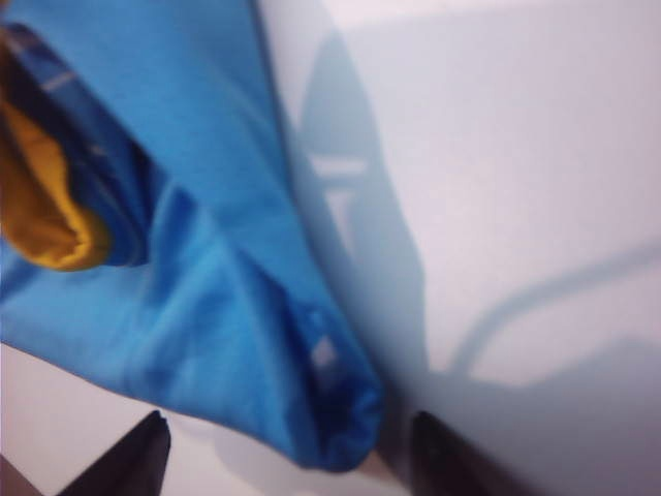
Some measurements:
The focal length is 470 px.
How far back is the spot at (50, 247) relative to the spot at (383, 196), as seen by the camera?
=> about 3.7 cm
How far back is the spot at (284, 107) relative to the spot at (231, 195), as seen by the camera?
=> about 2.4 cm
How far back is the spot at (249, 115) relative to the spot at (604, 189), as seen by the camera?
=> about 2.7 cm
